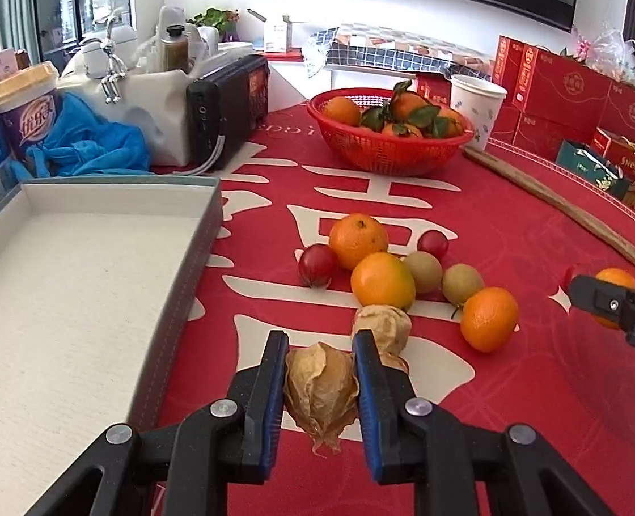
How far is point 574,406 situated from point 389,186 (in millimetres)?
233

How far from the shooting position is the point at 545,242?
0.256 m

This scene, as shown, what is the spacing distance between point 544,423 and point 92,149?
38.1 cm

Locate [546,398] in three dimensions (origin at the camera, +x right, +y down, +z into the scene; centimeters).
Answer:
(12.7, 7.9, 15.2)

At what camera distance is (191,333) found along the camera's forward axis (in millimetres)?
180

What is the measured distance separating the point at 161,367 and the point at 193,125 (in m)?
0.223

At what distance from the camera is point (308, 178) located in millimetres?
309

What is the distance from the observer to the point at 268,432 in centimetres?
7.4

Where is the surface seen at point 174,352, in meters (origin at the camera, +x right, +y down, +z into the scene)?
(-0.073, 0.049, 0.163)

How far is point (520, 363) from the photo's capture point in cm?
17.0

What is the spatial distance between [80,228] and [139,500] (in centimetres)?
25.0

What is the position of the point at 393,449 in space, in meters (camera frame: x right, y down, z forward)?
(0.017, 0.043, 0.069)

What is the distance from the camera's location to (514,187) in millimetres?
327

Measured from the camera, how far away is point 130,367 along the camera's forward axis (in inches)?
6.20

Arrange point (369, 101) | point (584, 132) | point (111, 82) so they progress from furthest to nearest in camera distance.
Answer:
1. point (584, 132)
2. point (369, 101)
3. point (111, 82)

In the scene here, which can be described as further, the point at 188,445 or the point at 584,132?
the point at 584,132

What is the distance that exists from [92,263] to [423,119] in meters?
0.299

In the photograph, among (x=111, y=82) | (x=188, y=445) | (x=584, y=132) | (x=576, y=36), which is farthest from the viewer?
(x=576, y=36)

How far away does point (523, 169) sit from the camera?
36.7cm

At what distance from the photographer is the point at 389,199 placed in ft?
0.942

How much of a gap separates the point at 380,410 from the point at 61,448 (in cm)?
15.4

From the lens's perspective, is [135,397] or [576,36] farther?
[576,36]

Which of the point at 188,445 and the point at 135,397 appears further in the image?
the point at 135,397
